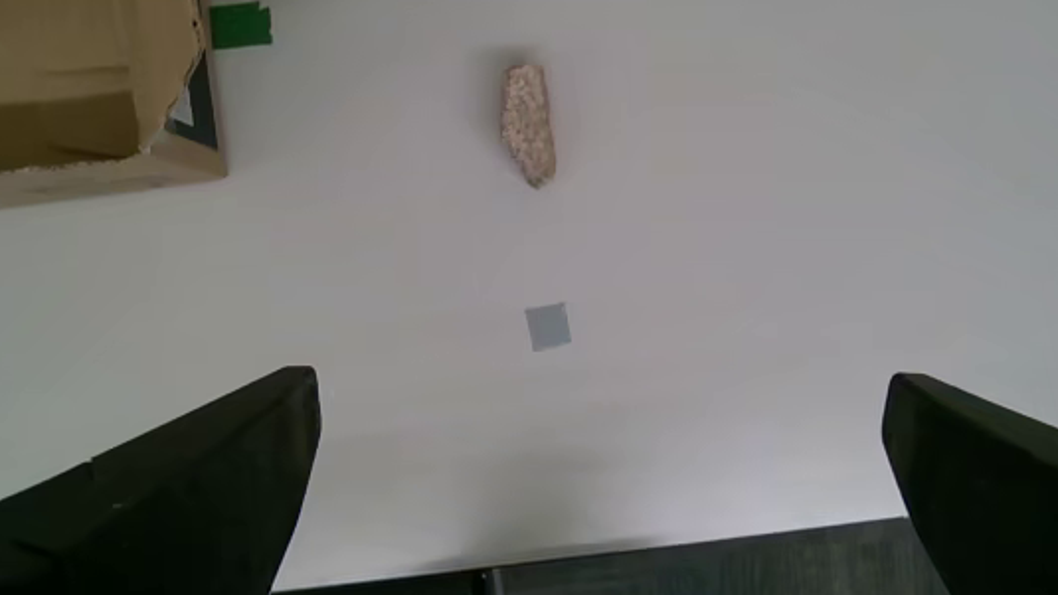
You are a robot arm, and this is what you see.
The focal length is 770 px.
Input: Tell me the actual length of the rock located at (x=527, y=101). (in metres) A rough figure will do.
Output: 0.07 m.
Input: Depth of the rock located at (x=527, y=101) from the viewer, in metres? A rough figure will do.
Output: 0.42 m.
